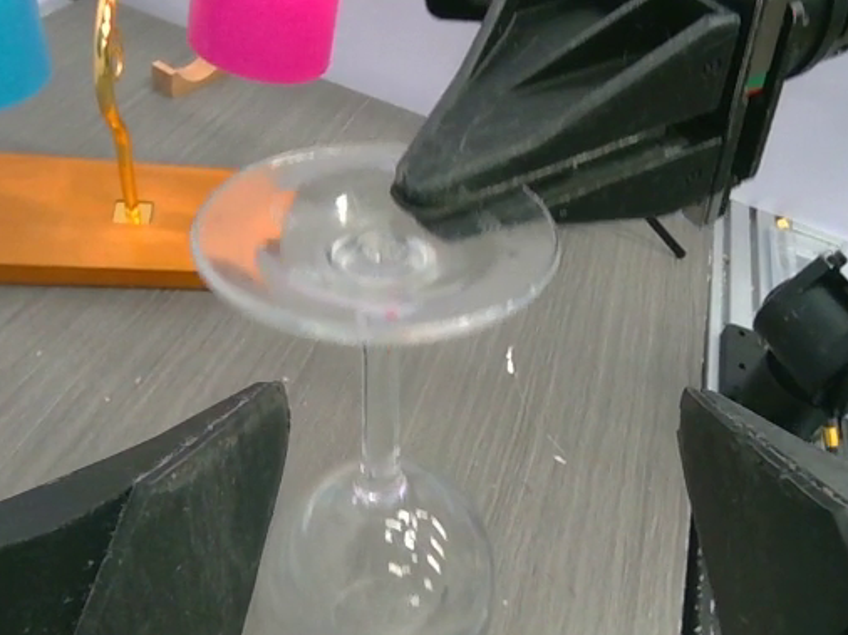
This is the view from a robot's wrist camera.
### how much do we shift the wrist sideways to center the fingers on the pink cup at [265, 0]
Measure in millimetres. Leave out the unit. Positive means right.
-118

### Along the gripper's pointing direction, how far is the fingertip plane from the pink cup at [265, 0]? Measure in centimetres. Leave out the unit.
29.5

